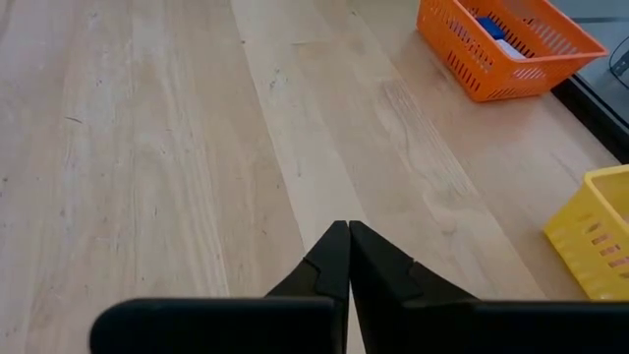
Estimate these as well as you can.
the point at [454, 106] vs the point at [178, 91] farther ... point at [454, 106]
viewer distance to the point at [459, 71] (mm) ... 308
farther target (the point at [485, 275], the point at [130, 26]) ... point at [130, 26]
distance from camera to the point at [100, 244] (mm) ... 178
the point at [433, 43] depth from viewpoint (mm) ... 334
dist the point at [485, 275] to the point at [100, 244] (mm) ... 232
